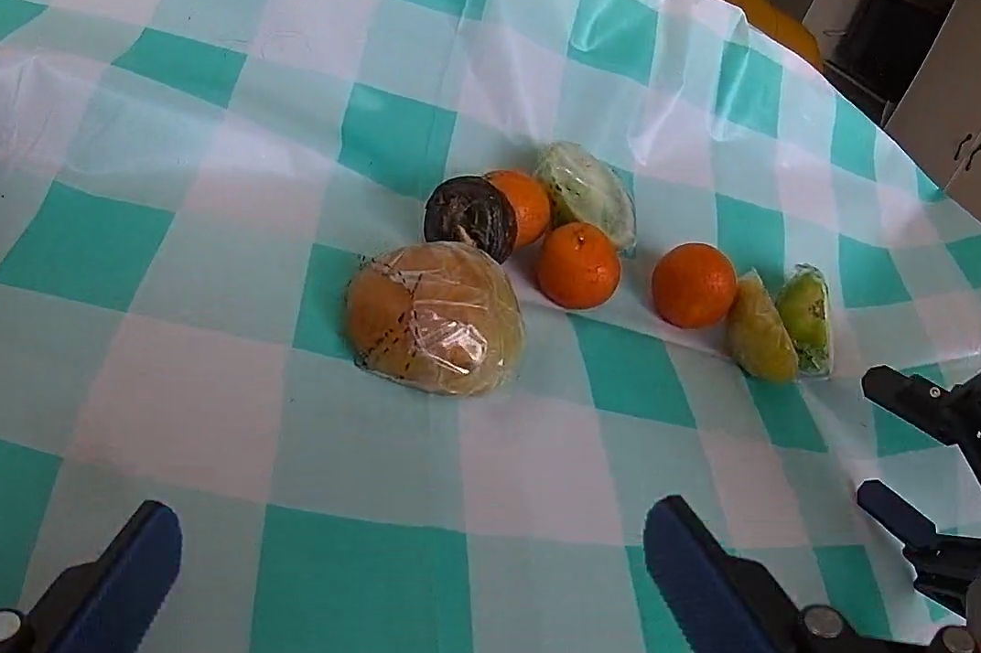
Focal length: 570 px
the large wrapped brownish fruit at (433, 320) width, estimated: 6.0cm
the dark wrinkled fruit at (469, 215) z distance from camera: 22.0cm
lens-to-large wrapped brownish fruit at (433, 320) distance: 17.5cm
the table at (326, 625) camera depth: 12.6cm
